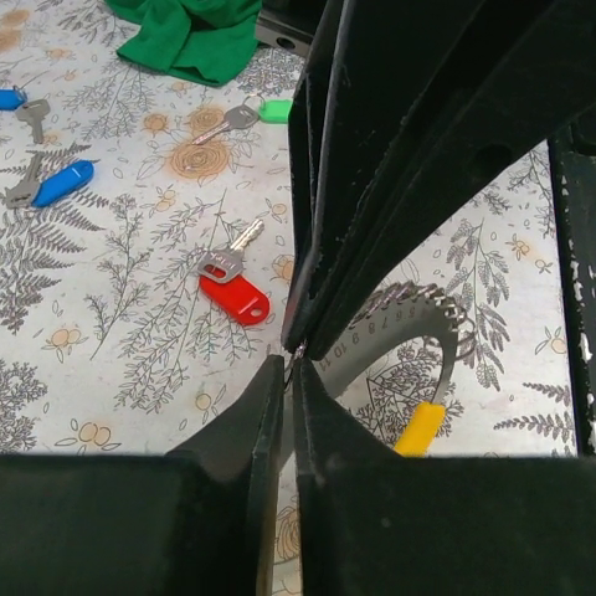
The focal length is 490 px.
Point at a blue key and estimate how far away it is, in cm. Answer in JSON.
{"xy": [73, 176], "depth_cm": 32.7}
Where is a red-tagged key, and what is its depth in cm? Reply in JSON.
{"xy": [243, 303], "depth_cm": 26.6}
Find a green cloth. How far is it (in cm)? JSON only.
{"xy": [194, 40], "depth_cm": 39.9}
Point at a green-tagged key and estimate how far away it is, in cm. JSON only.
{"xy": [275, 112], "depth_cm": 35.1}
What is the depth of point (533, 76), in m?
0.080
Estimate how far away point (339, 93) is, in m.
0.092
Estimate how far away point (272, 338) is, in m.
0.258
